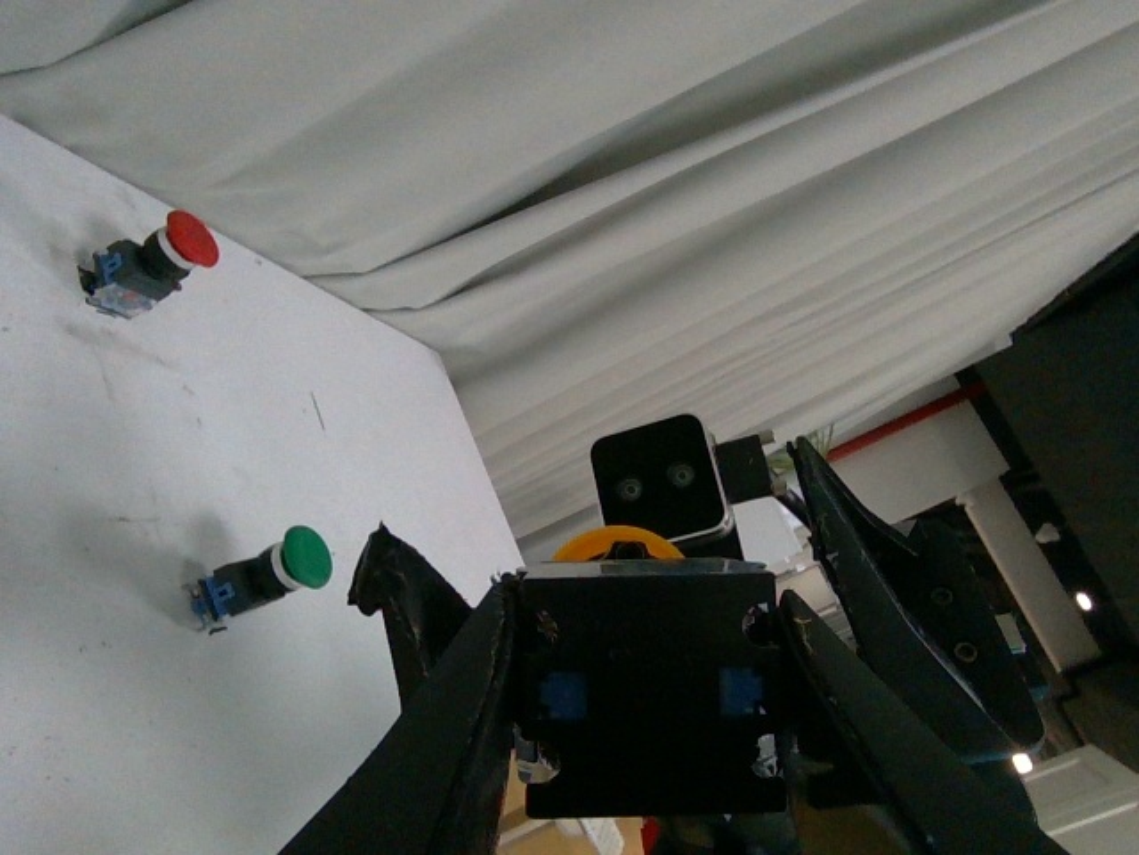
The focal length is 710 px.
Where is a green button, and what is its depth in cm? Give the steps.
Position in the image: (306, 560)
Edges: (295, 526), (316, 587)
Size in pixels = sqrt((316 - 295)**2 + (587 - 526)**2) = 65 px
Real size ~ 3.7 cm
Distance = focal length * real size / size in pixels = 710 * 3.7 / 65 = 40.4 cm
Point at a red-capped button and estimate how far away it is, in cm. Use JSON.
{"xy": [187, 232], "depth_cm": 43.0}
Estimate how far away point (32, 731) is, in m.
0.296
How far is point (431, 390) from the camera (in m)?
0.912
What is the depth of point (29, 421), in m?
0.361
